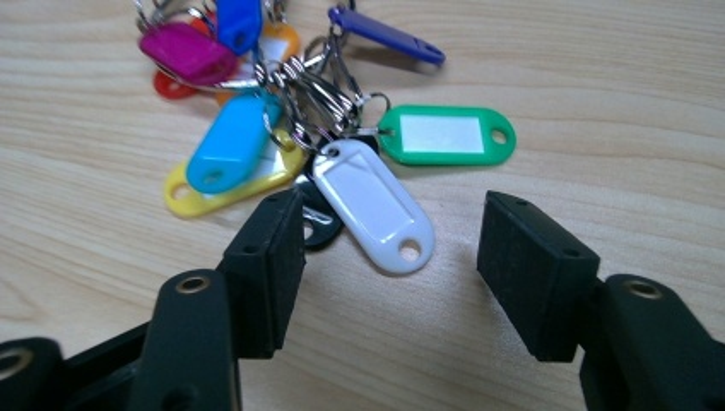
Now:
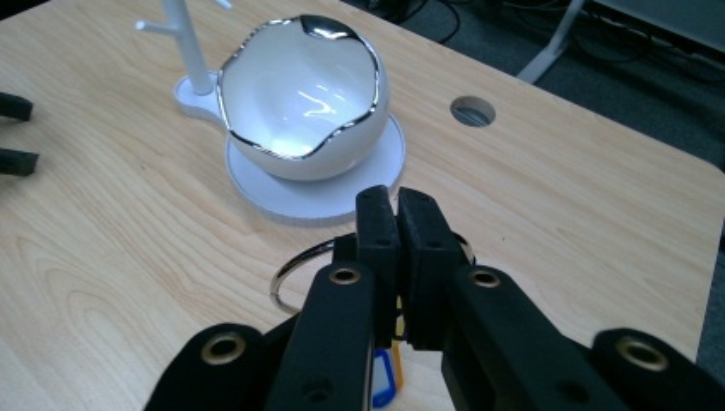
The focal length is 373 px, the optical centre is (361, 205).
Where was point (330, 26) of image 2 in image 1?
out of view
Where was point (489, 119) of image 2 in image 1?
out of view
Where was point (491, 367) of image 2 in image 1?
on the gripper
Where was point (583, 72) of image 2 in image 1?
out of view
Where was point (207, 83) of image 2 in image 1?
out of view
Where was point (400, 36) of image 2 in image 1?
out of view
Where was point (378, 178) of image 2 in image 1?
out of view
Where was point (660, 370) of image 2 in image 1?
on the gripper
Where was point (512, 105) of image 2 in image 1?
out of view
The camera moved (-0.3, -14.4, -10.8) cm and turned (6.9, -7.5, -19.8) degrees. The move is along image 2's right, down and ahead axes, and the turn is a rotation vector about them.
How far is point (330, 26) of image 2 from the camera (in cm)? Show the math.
Same point in image 1: out of view, so can't triangulate
Depth by eye ≈ 28.3 cm
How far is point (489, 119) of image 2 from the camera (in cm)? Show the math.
Same point in image 1: out of view, so can't triangulate
Depth by eye ≈ 42.1 cm
